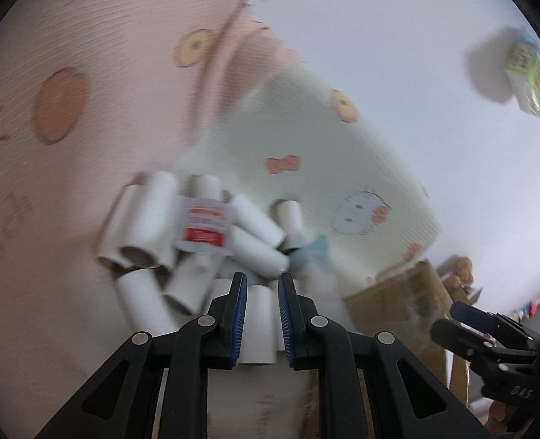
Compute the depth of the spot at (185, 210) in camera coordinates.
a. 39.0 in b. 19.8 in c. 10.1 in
c
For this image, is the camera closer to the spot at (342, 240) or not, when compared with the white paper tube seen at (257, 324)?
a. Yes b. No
b
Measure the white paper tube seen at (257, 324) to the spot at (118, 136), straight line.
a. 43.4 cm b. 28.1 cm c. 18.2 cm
b
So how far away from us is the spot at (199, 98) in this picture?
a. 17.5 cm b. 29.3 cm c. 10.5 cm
b
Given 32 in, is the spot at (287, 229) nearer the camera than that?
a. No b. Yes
b
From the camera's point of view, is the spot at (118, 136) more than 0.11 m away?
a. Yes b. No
a
